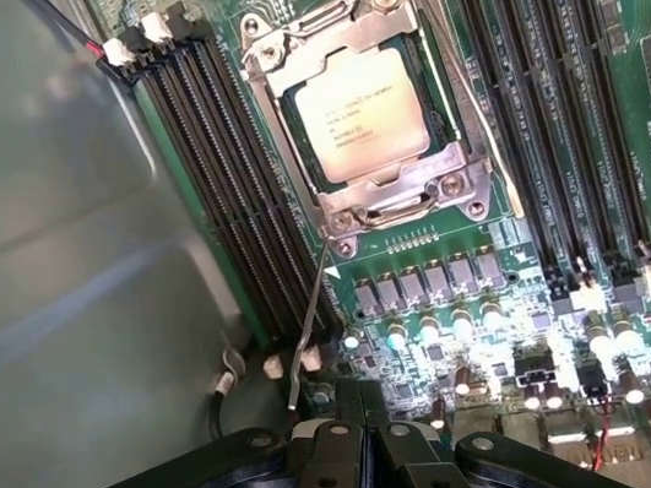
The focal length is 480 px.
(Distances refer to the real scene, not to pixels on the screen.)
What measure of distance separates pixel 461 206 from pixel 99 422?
0.496ft

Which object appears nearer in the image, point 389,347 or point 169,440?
point 169,440

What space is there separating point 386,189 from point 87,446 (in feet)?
0.447

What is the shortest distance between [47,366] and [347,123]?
13.0cm

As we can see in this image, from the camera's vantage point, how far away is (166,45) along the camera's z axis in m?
0.184

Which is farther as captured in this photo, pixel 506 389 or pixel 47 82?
pixel 506 389

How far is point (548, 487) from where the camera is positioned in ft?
0.281

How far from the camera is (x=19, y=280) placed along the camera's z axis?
144 millimetres

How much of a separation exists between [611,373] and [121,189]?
0.697 feet

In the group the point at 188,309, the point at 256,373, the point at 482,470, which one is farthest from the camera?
the point at 256,373

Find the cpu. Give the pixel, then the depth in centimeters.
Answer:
[363,118], 18.0 centimeters

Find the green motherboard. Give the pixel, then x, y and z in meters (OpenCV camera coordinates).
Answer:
(508, 316), at (0.076, 0.030, 0.200)

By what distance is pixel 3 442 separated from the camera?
127 mm

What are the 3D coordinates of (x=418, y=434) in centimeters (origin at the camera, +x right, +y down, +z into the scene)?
(2.1, 4.3, 10.7)

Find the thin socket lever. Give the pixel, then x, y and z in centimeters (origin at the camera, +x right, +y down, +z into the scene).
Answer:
(307, 327), at (-0.8, 3.8, 21.8)

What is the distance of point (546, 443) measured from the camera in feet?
0.652

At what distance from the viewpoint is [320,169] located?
0.647ft

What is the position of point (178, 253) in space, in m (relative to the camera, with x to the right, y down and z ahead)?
(-0.066, 0.004, 0.216)

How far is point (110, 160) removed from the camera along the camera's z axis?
0.192 m

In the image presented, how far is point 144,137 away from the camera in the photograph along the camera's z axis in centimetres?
21.1
